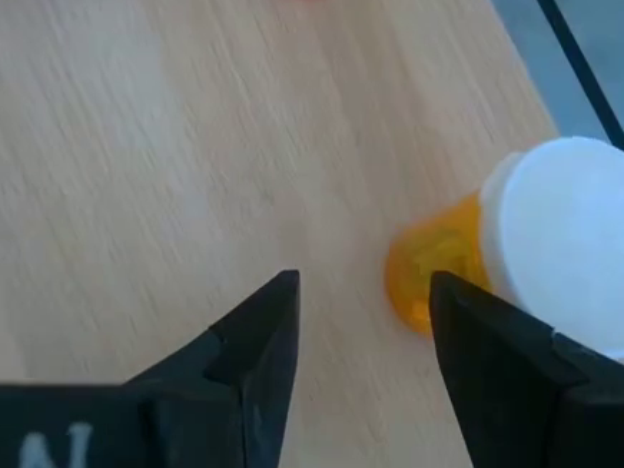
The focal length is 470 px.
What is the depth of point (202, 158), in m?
0.142
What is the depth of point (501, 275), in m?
0.083
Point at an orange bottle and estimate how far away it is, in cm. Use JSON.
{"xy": [535, 258], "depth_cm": 8.2}
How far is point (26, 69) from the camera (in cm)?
13.5
